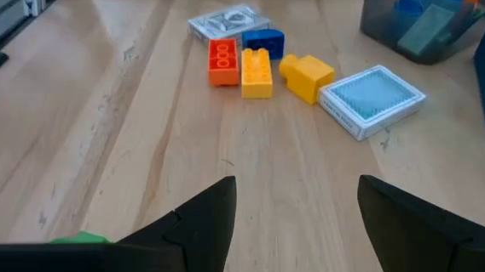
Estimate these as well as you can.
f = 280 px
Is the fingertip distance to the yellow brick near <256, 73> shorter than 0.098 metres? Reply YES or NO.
NO
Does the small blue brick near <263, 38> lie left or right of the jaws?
Hmm, left.
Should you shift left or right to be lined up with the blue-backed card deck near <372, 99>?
I'd say right.
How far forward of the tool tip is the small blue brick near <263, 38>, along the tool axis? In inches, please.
9.7 inches along the approach axis.
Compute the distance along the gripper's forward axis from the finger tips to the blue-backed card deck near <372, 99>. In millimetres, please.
Estimated 176 millimetres.
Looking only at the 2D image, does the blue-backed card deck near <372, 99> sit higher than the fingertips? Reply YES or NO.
YES.
